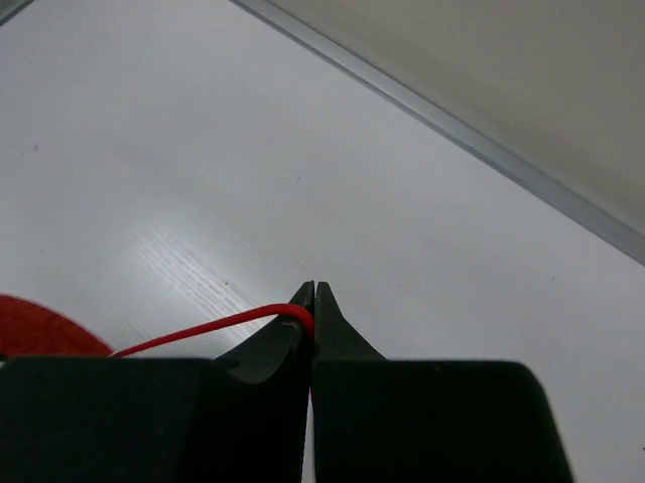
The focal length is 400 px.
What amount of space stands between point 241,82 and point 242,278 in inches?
9.01

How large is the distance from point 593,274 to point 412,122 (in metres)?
0.25

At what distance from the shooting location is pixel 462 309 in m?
0.39

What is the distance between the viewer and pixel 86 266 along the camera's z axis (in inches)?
15.13

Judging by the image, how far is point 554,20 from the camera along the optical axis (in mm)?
302

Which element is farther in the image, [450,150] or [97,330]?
[450,150]

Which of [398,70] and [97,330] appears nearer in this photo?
[97,330]

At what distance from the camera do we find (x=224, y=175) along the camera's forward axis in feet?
1.37

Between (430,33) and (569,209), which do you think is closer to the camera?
(430,33)

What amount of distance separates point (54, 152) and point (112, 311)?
18.9 cm

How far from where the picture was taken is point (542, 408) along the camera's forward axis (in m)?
0.03

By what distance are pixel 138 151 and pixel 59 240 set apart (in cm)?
12.0

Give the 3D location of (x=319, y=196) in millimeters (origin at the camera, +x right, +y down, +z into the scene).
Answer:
(-12, -44, 415)

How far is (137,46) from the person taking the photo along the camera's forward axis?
0.46 metres

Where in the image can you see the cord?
(203,328)

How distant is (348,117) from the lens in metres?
0.44

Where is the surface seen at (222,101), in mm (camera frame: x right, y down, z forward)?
(-123, -155, 444)

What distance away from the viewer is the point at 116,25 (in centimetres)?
46.9
